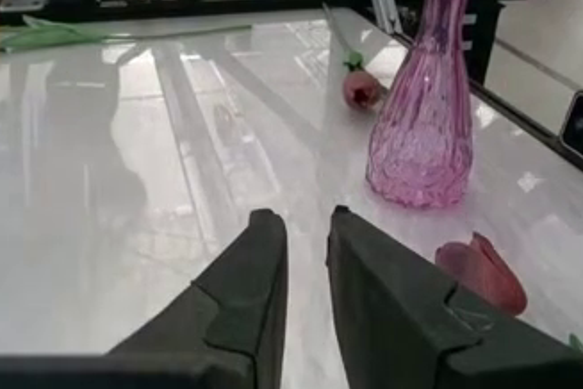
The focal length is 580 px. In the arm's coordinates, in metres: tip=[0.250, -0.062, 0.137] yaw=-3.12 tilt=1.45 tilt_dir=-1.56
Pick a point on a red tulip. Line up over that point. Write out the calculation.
Red tulip: pixel (471, 261)
Where the gripper would land: below the image
Error right in the image ≈ 0.098 m
Error up in the image ≈ 0.134 m
Image right, in the arm's axes = (cos(yaw), sin(yaw)) = (cos(-3.12), sin(-3.12)) = (-1.000, -0.022)
Image up, in the arm's axes = (-sin(yaw), cos(yaw)) = (0.022, -1.000)
Move = error right × image right + error up × image up = 0.098 × (-1.000, -0.022) + 0.134 × (0.022, -1.000) = (-0.095, -0.136) m
Target = tip + move = (0.250, -0.062) + (-0.095, -0.136) = (0.155, -0.198) m
Distance to move = √((-0.095)² + (-0.136)²) = 0.166 m
Lined up before moving (within 0.02 m)? 0.166 ≥ 0.02, so no
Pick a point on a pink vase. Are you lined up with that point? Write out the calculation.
Pink vase: pixel (419, 165)
Where the gripper would land: below the image
Error right in the image ≈ 0.097 m
Error up in the image ≈ 0.230 m
Image right, in the arm's axes = (cos(yaw), sin(yaw)) = (cos(-3.12), sin(-3.12)) = (-1.000, -0.022)
Image up, in the arm's axes = (-sin(yaw), cos(yaw)) = (0.022, -1.000)
Move = error right × image right + error up × image up = 0.097 × (-1.000, -0.022) + 0.230 × (0.022, -1.000) = (-0.092, -0.232) m
Target = tip + move = (0.250, -0.062) + (-0.092, -0.232) = (0.158, -0.294) m
Distance to move = √((-0.092)² + (-0.232)²) = 0.250 m
Lined up (within 0.02 m)? 0.250 ≥ 0.02, so no
